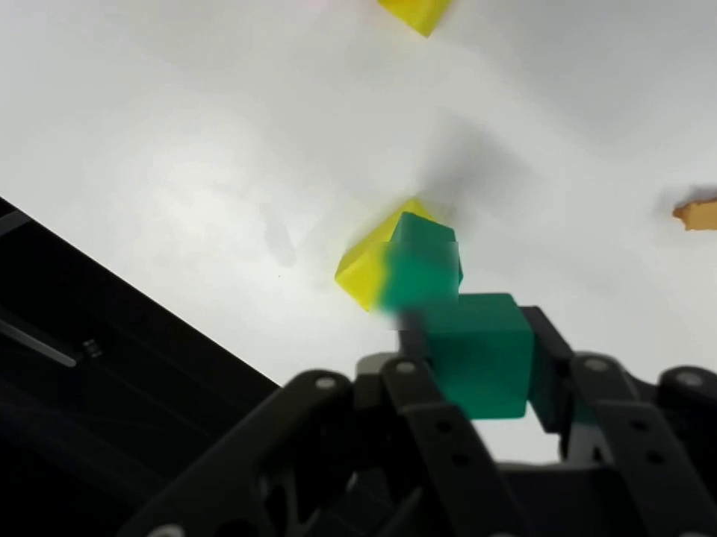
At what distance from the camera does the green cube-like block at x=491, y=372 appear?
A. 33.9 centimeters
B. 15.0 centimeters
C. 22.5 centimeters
B. 15.0 centimeters
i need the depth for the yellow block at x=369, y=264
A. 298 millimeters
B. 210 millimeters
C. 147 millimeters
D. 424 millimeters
A. 298 millimeters
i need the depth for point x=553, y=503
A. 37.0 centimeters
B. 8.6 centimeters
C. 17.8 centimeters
B. 8.6 centimeters
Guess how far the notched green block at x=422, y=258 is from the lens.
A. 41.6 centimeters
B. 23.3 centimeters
B. 23.3 centimeters
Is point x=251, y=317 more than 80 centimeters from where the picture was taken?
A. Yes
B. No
B. No
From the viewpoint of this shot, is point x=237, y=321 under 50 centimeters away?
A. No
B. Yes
B. Yes
